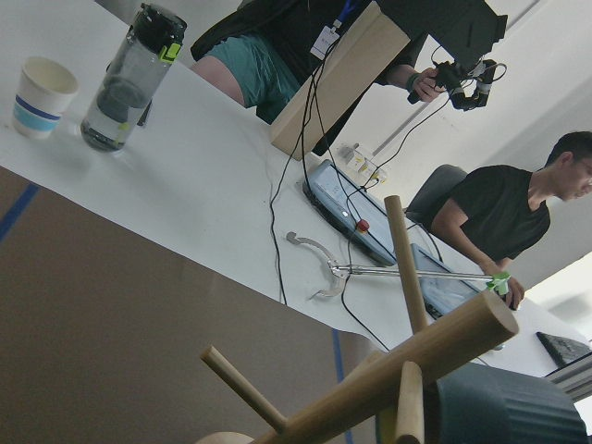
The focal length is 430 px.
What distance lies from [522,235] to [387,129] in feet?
3.610

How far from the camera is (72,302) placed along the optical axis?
1.258 feet

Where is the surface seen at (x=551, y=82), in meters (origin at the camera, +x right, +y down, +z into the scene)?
(1.450, -0.806, 2.436)

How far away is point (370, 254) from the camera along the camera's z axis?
1.035m

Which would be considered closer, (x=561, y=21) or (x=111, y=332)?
(x=111, y=332)

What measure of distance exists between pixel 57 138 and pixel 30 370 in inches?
16.57

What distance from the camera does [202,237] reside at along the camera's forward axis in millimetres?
710

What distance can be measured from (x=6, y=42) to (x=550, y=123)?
2.805m

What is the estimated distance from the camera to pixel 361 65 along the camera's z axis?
3.209 ft

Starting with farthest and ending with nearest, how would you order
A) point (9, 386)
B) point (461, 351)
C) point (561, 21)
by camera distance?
point (561, 21), point (9, 386), point (461, 351)

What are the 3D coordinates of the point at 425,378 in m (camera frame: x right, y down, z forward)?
(0.066, 0.080, 0.222)

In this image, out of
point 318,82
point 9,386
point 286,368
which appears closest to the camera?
point 9,386

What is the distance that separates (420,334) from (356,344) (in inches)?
15.71

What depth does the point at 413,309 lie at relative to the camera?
23.7 centimetres

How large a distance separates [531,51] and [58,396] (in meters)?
2.676

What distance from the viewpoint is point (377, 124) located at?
8.401 ft

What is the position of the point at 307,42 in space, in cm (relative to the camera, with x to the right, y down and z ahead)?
(3.4, -55.9, 131.7)

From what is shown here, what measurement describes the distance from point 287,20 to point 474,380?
128.5cm

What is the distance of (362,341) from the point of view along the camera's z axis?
620 millimetres

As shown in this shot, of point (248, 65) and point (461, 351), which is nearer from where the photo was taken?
point (461, 351)

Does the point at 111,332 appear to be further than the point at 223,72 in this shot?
No

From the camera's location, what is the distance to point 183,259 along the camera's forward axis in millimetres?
505

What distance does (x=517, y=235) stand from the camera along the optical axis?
1.751m
